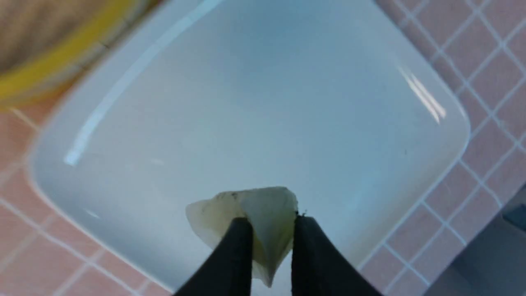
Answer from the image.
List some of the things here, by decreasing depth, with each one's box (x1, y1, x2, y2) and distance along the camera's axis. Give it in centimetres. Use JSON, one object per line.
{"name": "white square plate", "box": [30, 0, 469, 289], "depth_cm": 27.3}
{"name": "yellow rimmed bowl", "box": [0, 0, 158, 109], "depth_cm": 17.3}

